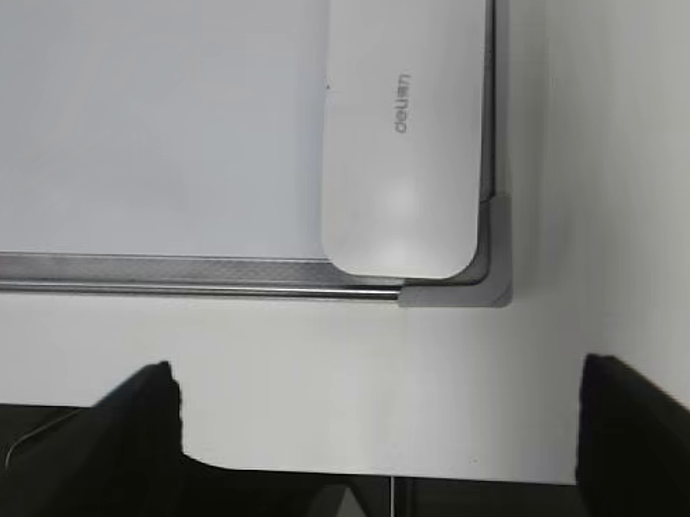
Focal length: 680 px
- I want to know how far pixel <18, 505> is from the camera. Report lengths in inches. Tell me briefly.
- The camera sees pixel <18, 505> at a depth of 3.1 in.
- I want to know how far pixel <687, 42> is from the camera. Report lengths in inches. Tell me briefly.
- The camera sees pixel <687, 42> at a depth of 11.4 in.
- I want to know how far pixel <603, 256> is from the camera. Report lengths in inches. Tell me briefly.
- The camera sees pixel <603, 256> at a depth of 11.2 in.
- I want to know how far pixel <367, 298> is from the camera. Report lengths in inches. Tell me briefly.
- The camera sees pixel <367, 298> at a depth of 11.7 in.
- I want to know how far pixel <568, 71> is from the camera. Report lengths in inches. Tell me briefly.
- The camera sees pixel <568, 71> at a depth of 11.6 in.
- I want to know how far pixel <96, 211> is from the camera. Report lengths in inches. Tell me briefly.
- The camera sees pixel <96, 211> at a depth of 12.4 in.
